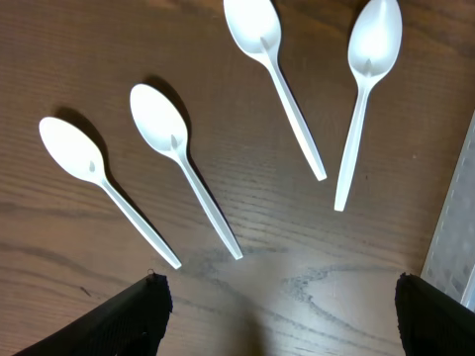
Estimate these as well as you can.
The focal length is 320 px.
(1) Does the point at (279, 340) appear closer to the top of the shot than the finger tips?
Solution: no
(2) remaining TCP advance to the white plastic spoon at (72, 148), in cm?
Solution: approx. 18.2 centimeters
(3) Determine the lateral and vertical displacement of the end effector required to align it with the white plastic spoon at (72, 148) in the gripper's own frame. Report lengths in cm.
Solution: 17.4 centimeters to the left, 2.4 centimeters down
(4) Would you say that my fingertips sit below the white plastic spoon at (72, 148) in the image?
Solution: yes
